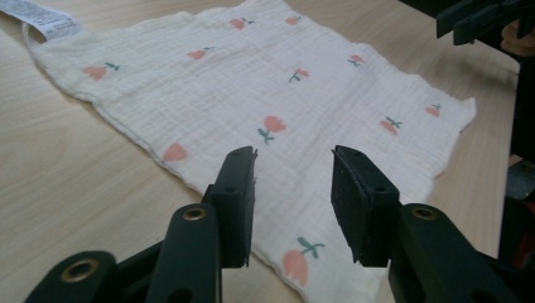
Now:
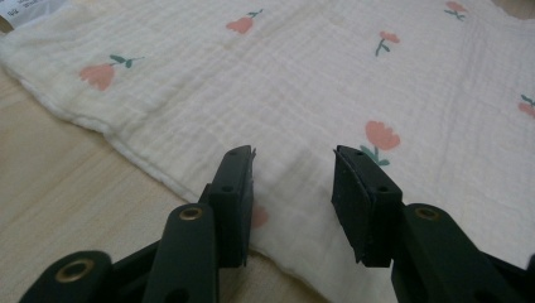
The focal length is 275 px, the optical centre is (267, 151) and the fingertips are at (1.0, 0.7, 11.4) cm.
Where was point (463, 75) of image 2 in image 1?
[345, 98]
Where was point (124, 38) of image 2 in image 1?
[117, 54]
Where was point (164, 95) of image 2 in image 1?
[136, 87]
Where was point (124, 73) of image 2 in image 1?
[112, 73]
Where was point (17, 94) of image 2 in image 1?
[43, 79]
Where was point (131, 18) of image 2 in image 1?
[124, 43]
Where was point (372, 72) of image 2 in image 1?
[282, 90]
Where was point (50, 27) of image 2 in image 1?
[70, 42]
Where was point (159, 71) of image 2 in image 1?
[136, 74]
